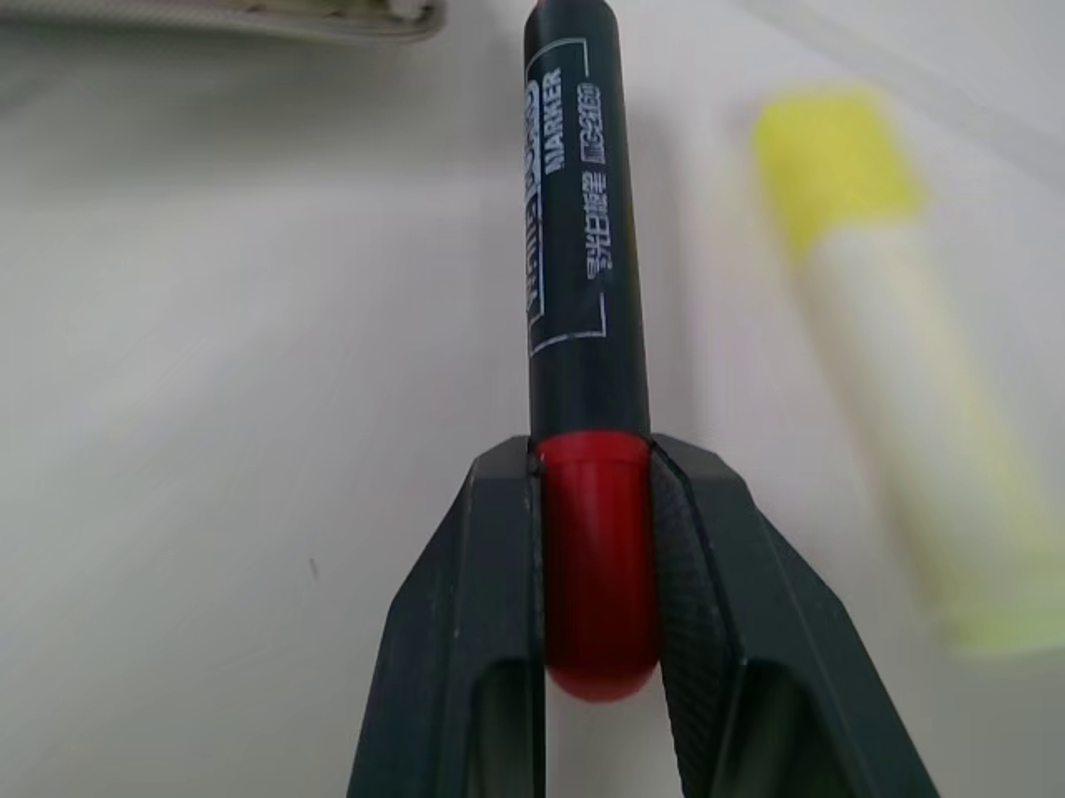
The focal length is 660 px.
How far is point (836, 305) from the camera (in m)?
0.122
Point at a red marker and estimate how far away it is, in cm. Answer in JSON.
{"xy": [573, 276], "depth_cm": 9.6}
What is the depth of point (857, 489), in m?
0.109
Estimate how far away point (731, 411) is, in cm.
11.5
